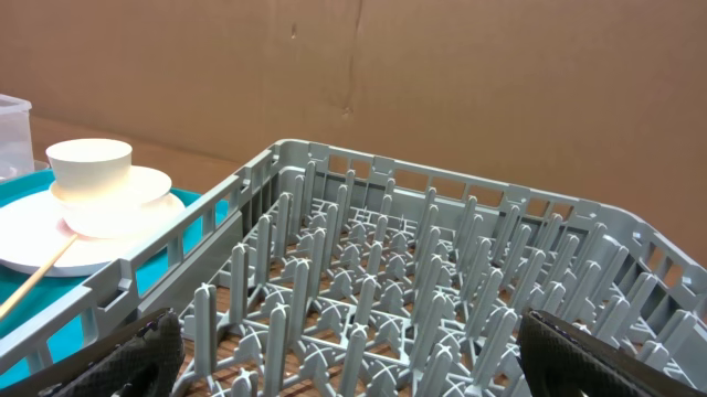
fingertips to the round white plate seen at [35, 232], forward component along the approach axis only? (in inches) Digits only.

9.3

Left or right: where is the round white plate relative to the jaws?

left

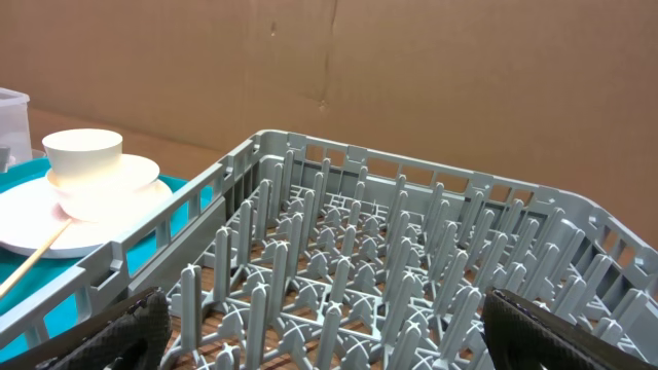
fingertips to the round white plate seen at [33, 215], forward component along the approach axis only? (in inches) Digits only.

9.3

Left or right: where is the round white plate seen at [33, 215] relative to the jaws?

left

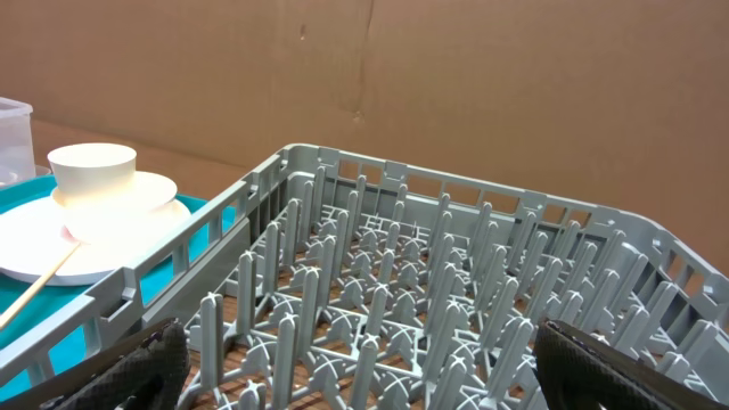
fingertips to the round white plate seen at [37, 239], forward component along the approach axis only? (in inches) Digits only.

9.2

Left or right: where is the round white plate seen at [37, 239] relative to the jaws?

left

